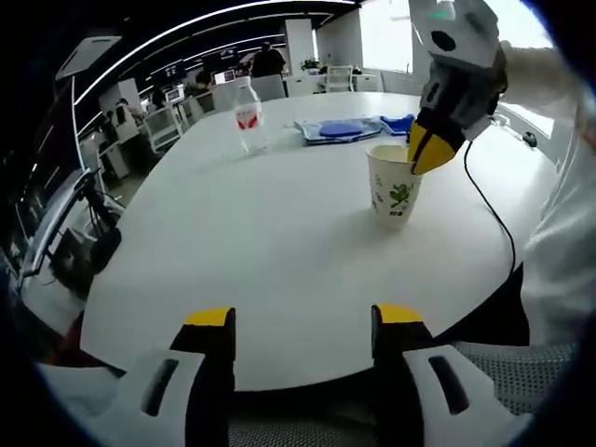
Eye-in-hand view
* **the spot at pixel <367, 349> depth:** 5 inches
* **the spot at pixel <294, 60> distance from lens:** 153 inches
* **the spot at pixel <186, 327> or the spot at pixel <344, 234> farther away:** The spot at pixel <344, 234>
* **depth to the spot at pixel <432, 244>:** 8 inches
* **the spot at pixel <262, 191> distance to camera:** 12 inches
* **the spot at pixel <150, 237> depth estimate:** 10 inches
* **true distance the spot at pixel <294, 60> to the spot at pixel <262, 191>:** 217 inches
